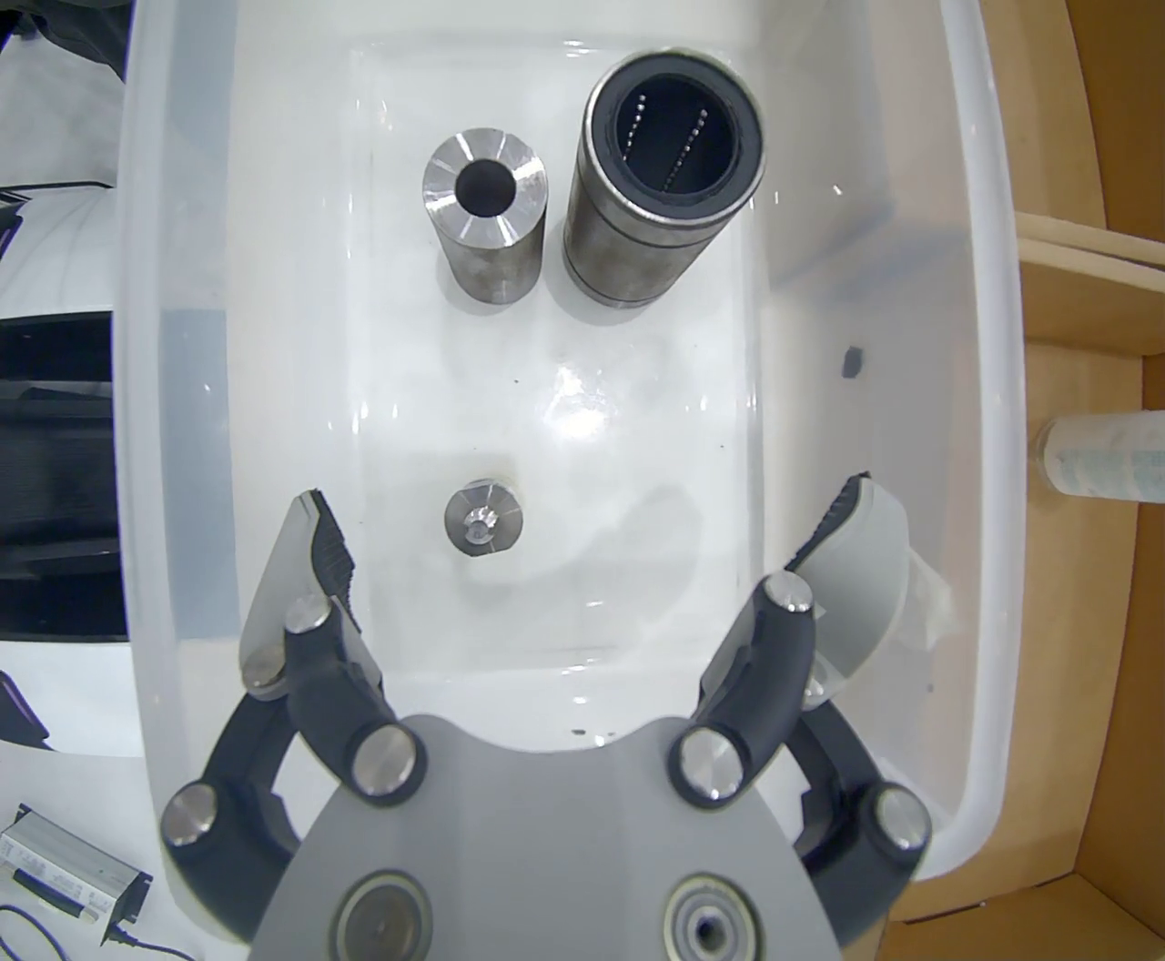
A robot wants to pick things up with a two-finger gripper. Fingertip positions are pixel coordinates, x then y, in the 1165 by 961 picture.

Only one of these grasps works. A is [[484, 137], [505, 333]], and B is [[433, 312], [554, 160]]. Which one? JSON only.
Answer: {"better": "A", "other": "blocked"}

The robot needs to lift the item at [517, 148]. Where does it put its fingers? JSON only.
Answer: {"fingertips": [[455, 340], [512, 127]]}

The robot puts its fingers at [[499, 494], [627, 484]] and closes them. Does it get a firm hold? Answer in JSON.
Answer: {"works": false, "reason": "finger_hits_object"}

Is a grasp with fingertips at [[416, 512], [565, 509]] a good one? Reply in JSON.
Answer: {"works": true}

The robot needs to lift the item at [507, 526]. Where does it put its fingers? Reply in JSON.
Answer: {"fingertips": [[434, 476], [544, 537]]}

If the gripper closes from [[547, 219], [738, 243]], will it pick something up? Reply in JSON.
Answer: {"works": true}

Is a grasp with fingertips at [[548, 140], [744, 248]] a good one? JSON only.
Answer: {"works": true}

